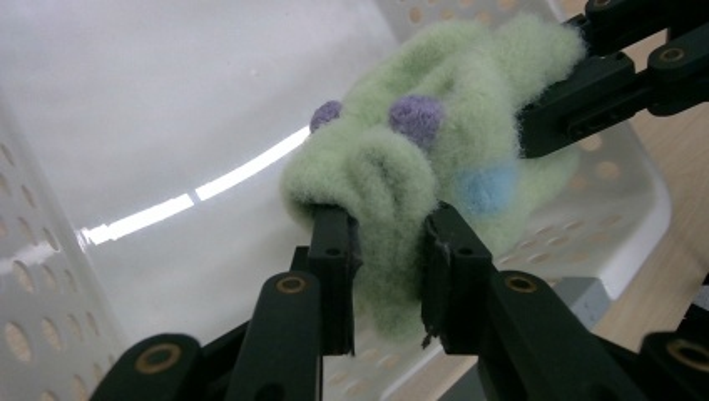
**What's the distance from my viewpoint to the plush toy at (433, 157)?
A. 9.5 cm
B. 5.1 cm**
A. 9.5 cm

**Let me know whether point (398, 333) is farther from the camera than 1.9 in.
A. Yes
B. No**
A. Yes

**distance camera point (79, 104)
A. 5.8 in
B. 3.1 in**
A. 5.8 in

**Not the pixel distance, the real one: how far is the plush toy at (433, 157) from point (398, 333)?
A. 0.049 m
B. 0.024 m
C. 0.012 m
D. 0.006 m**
A. 0.049 m

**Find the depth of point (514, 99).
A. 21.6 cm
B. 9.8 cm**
B. 9.8 cm

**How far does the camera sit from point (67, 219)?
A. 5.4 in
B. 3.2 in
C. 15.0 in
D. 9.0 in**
A. 5.4 in

